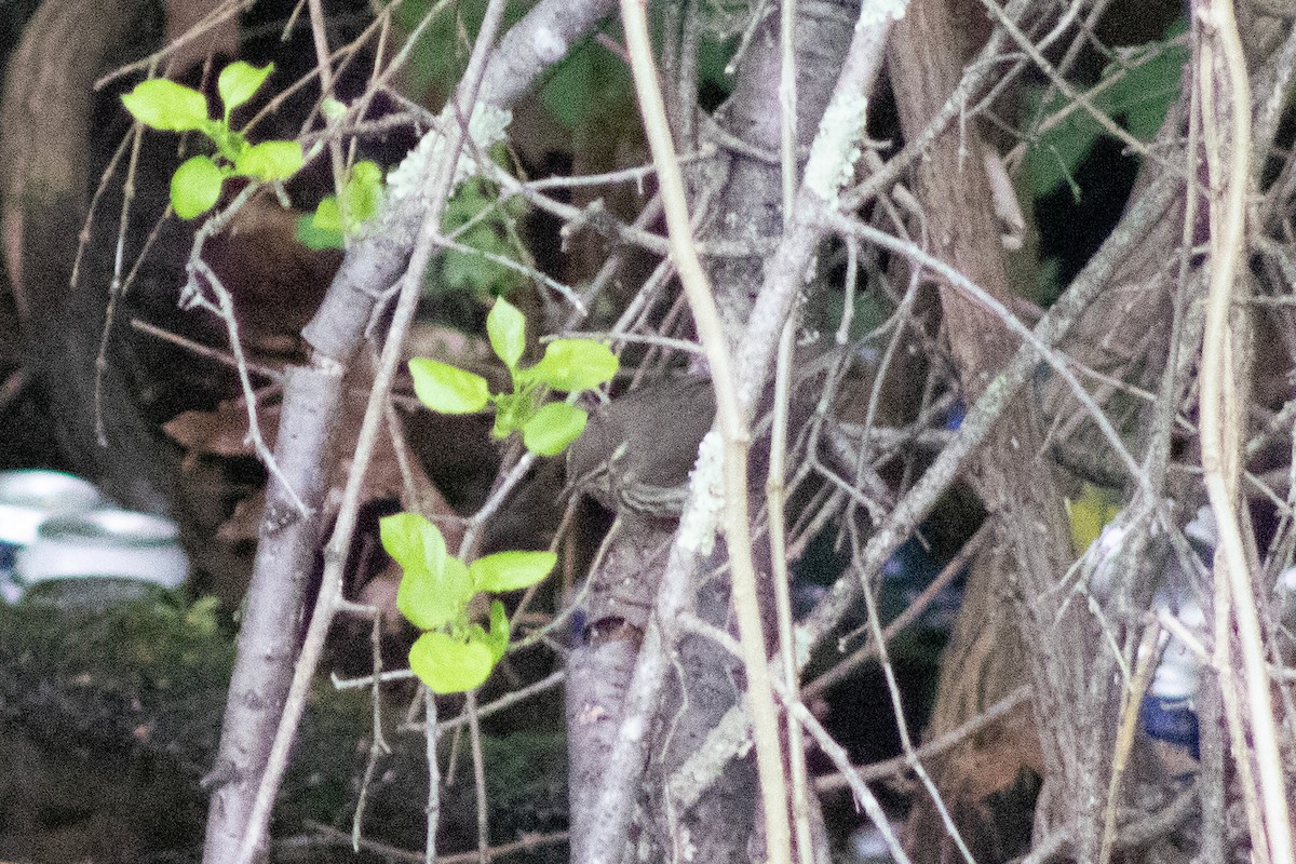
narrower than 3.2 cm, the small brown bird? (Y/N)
N
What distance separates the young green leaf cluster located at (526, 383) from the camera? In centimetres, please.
around 55.9 cm
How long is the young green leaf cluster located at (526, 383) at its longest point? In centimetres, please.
around 6.1 cm
